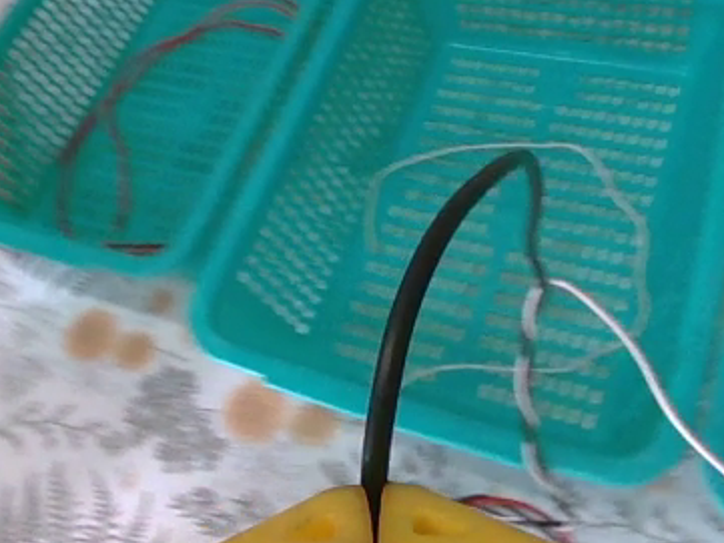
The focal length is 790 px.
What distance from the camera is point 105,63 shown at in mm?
674

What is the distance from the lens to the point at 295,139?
479mm

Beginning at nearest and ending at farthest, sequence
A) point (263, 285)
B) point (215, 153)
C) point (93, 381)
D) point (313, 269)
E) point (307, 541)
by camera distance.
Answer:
point (307, 541) → point (263, 285) → point (313, 269) → point (93, 381) → point (215, 153)

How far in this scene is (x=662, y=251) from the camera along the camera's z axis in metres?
0.48

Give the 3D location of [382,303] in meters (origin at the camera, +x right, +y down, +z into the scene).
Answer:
(0.013, 0.021, 0.521)

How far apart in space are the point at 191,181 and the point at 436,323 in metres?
0.23

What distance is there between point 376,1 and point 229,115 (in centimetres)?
16.7

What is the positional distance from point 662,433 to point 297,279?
0.24 metres

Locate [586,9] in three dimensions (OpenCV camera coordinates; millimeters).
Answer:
(159, -186, 543)

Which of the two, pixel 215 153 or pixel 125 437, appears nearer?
pixel 125 437

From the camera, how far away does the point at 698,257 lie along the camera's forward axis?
0.38m

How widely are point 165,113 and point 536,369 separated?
37.5 centimetres

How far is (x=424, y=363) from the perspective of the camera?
1.623ft

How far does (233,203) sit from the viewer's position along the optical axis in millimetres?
477

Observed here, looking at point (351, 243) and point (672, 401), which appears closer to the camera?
point (672, 401)

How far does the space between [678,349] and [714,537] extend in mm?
123

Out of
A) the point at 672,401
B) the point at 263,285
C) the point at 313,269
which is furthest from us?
the point at 313,269

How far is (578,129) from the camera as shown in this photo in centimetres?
54.3

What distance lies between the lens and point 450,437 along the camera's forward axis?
36.4 centimetres

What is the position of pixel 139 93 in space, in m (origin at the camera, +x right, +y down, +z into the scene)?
(-0.192, -0.154, 0.668)

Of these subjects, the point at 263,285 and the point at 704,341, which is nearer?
the point at 704,341

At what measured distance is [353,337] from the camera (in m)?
0.52

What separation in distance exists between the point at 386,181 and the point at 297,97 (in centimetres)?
10.7
